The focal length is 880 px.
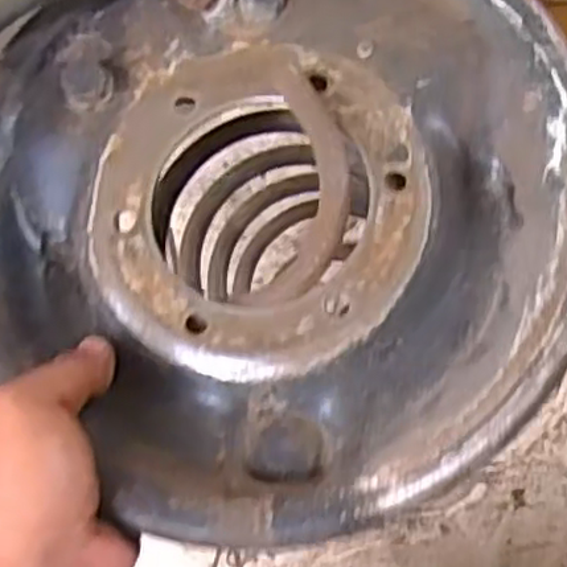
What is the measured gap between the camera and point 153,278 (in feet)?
1.186

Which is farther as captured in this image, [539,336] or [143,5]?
[143,5]

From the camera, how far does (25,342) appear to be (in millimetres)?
365

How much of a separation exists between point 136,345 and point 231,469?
6.4 cm

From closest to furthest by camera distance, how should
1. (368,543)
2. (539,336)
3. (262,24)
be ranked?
(539,336) < (262,24) < (368,543)

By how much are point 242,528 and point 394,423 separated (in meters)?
0.069

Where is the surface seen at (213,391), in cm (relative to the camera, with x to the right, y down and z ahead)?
(-2.8, 4.4, 35.6)

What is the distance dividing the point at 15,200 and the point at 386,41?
0.564 ft

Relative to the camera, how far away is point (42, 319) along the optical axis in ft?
1.229

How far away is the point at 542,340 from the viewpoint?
1.028 ft

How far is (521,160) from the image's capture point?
35.6 centimetres

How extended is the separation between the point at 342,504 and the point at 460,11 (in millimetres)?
207

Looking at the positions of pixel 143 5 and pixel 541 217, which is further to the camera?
pixel 143 5

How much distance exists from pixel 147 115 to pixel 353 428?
0.161 m

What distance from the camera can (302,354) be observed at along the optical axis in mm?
338

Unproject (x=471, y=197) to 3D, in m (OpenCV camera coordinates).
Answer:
(0.078, -0.035, 0.367)

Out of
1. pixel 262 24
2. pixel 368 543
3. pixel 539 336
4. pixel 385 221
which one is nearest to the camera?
pixel 539 336

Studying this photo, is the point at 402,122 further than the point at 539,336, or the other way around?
the point at 402,122

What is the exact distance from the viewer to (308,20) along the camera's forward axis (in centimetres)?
38.4

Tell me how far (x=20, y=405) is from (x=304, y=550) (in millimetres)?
372

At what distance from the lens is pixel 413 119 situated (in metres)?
0.363

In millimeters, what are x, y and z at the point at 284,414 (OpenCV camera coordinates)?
(1, 52, 343)

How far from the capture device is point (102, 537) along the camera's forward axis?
1.039 ft
